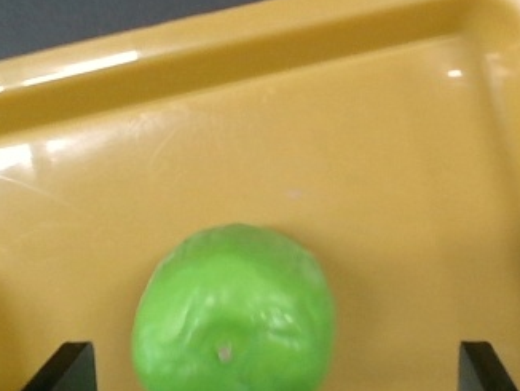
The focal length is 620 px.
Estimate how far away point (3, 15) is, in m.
0.27
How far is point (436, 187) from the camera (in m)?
0.27
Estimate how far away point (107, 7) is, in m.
0.27
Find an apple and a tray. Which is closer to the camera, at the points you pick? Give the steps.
Apple: at (232, 334), depth ≈ 18.5 cm
Tray: at (394, 120), depth ≈ 26.9 cm
Depths: 18.5 < 26.9
Closer: apple
